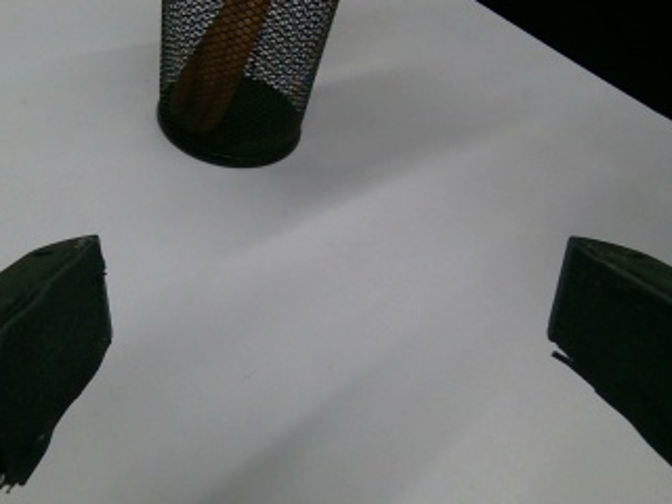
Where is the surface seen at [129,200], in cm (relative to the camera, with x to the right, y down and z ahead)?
(-9.7, -2.4, 20.6)

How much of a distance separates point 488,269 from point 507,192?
74 mm

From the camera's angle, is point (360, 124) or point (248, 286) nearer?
point (248, 286)

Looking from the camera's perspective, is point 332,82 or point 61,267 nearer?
point 61,267

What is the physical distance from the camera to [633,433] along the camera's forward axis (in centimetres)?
20.7

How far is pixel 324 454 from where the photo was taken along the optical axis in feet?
0.53

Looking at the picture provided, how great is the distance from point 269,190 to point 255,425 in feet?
0.40

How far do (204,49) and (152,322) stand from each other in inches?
4.72

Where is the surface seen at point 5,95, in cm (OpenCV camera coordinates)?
(-17.4, -8.2, 22.5)

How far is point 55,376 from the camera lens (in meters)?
0.07

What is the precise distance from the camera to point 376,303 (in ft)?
0.69

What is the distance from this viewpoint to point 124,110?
0.24 metres

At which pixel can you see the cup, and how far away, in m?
(238, 116), 0.221 m

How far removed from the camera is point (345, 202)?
0.813 feet

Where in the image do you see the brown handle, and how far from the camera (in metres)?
(217, 55), 0.196 metres

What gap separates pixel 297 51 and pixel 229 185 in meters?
0.07

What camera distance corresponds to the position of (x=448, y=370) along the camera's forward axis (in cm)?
19.9

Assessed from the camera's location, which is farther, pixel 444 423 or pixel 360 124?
pixel 360 124

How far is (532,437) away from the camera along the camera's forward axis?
191mm
